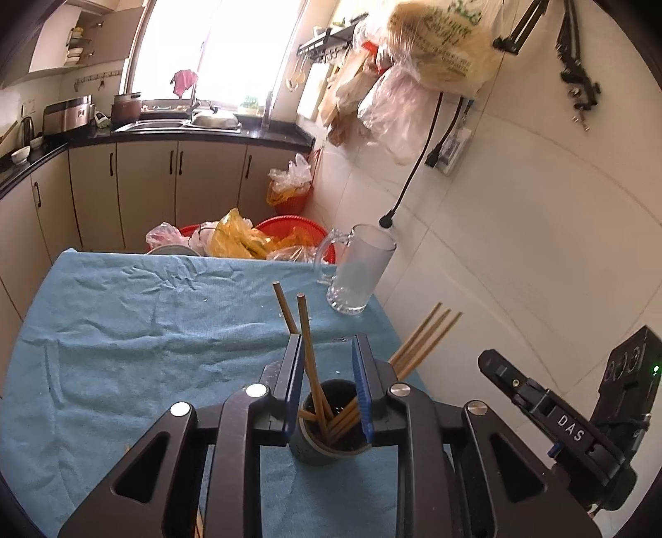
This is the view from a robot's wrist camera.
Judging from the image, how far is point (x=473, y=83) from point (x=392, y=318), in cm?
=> 59.2 centimetres
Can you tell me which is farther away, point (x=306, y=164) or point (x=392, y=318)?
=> point (x=306, y=164)
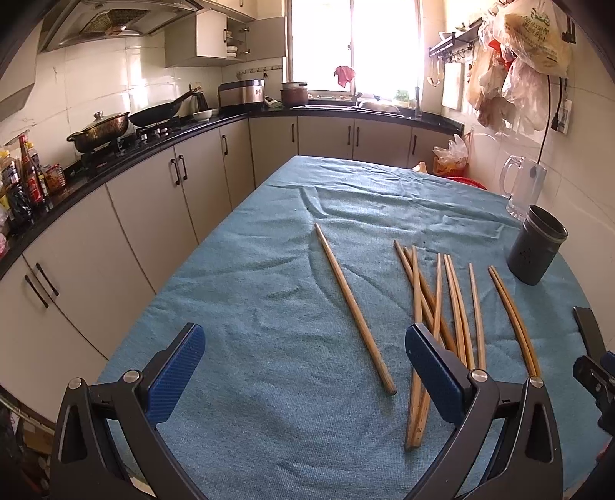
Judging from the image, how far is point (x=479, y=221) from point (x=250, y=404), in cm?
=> 47.7 centimetres
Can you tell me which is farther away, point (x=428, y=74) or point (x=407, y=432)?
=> point (x=428, y=74)
